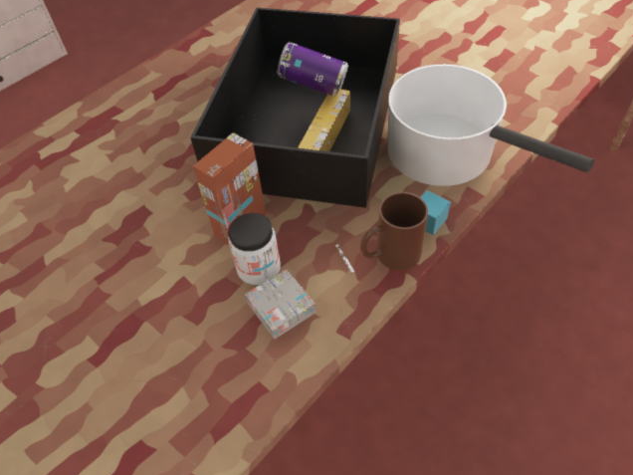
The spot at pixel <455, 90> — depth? approx. 1.081 m
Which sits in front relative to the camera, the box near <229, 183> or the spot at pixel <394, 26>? the box near <229, 183>
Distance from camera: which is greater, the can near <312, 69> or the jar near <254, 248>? the can
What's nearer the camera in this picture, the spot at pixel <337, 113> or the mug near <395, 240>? the mug near <395, 240>
